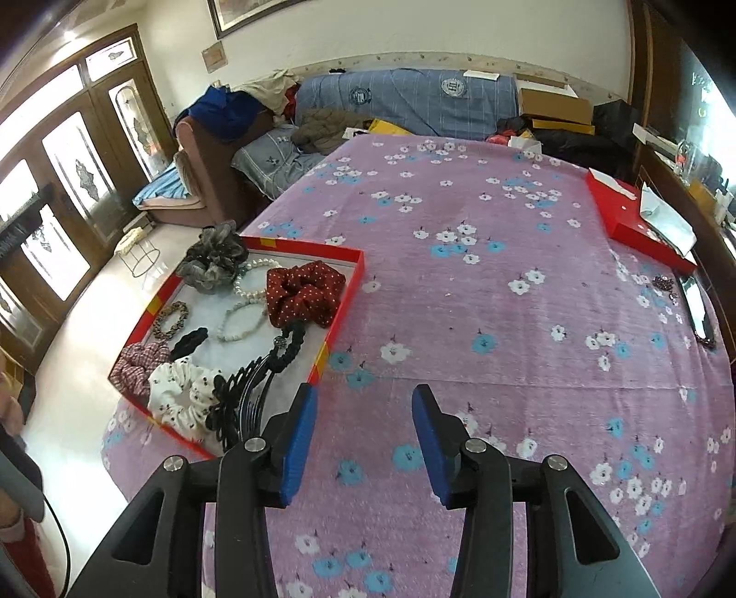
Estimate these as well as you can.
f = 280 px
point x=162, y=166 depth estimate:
249.2 centimeters
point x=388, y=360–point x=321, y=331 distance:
7.7 centimeters
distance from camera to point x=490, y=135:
117.3 centimeters
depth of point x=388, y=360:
26.7 centimeters
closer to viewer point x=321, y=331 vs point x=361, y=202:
point x=321, y=331
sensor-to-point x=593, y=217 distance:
36.1 centimeters
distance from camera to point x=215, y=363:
27.7 centimeters
